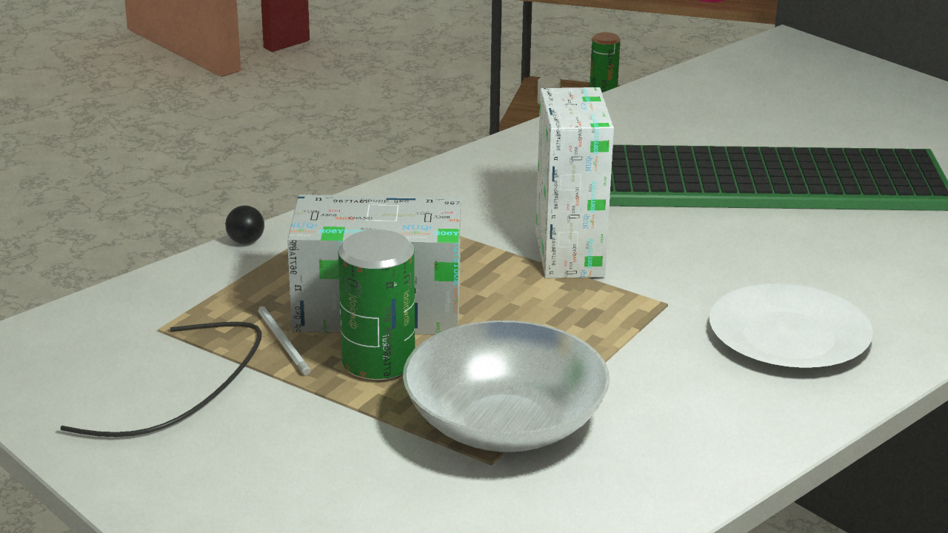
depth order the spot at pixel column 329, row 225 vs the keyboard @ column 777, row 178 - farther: keyboard @ column 777, row 178
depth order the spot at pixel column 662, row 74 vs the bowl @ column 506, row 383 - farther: spot at pixel column 662, row 74
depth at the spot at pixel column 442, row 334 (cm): 144
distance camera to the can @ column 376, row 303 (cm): 142
